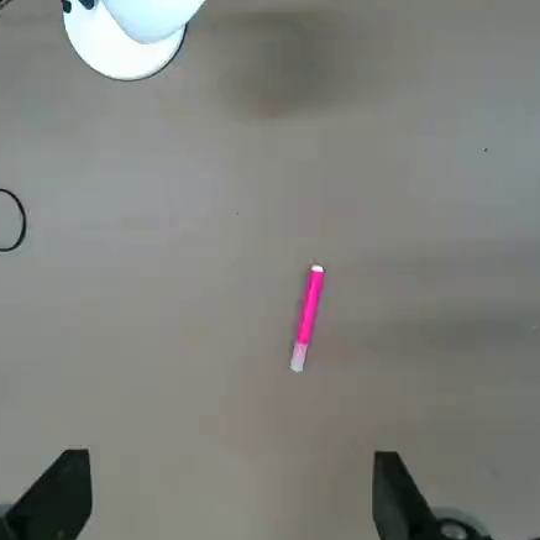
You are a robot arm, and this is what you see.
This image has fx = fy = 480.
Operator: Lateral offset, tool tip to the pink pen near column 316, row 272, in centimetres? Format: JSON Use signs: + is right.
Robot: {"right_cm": 6.8}
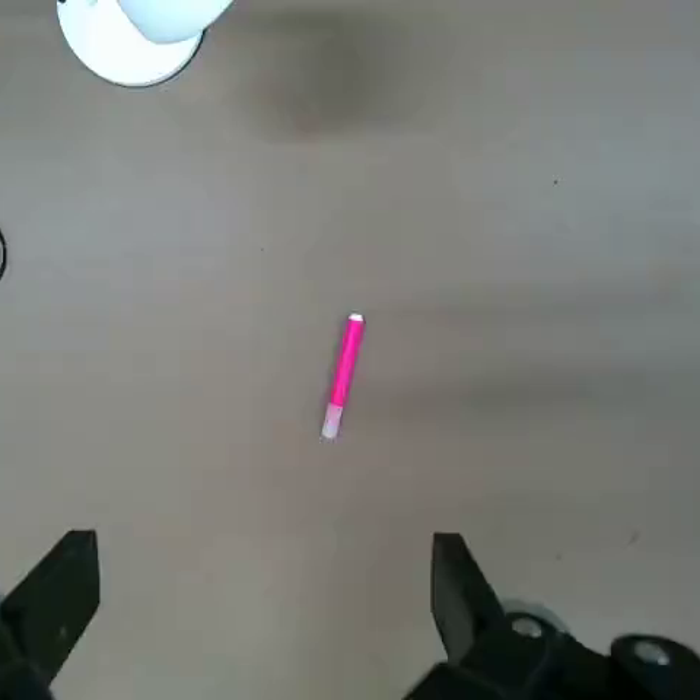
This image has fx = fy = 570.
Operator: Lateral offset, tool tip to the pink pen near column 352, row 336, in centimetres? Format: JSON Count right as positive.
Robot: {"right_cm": 5.5}
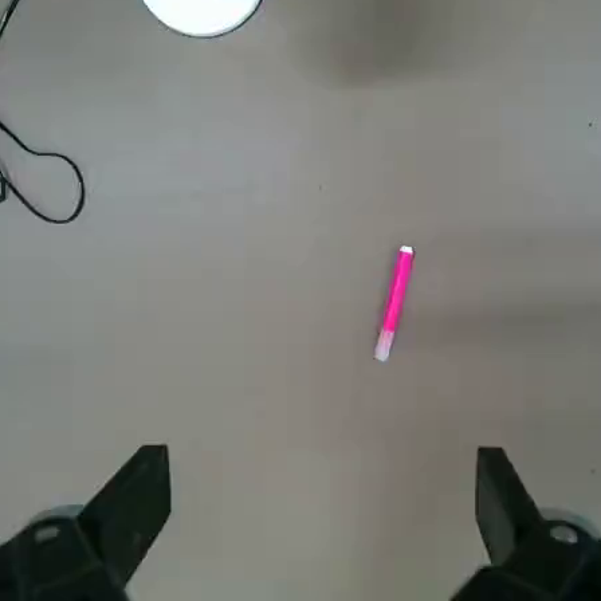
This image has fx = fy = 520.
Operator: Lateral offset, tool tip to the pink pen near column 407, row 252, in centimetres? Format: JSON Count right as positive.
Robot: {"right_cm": 5.9}
